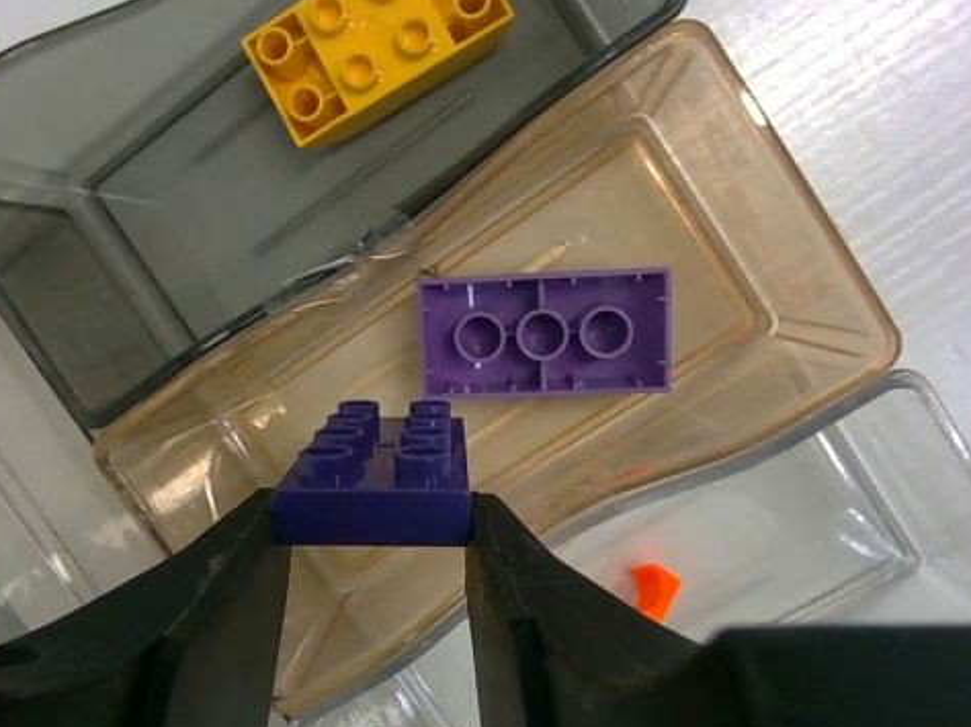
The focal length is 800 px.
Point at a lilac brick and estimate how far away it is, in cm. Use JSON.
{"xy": [545, 332], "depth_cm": 20.7}
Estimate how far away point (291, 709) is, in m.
0.190
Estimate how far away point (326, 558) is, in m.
0.250
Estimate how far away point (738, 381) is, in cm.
21.8
